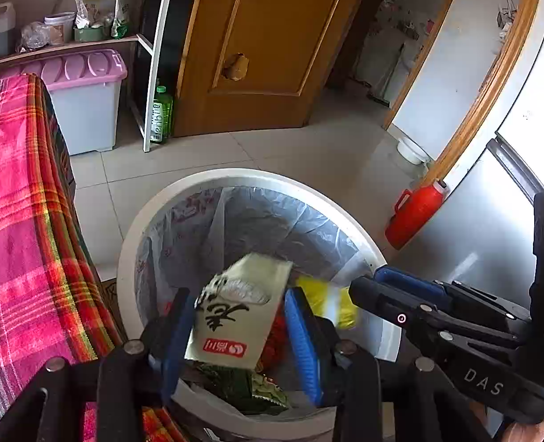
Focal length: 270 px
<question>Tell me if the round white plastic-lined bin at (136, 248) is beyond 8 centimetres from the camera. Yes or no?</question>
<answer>Yes.</answer>
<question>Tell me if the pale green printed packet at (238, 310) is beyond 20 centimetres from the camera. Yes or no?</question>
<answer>No.</answer>
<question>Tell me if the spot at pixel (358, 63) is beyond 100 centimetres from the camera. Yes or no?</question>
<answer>Yes.</answer>
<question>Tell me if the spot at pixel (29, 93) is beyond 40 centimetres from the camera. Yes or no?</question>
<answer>No.</answer>
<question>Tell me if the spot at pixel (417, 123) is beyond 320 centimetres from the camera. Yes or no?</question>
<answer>No.</answer>
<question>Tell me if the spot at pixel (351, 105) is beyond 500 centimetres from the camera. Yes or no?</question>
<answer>No.</answer>
